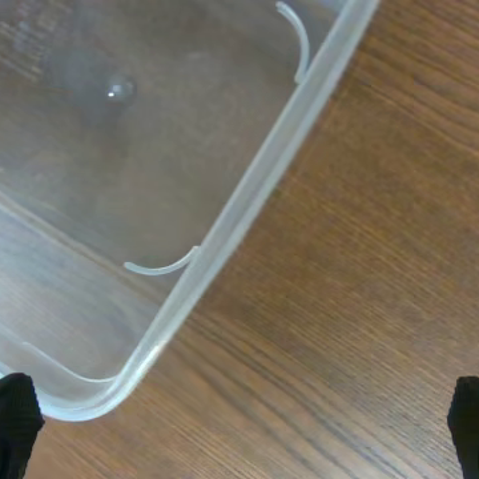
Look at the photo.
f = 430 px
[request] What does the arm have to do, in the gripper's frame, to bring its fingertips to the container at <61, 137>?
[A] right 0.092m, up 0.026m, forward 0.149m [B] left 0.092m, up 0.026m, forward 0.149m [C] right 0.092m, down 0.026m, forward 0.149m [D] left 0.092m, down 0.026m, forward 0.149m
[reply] B
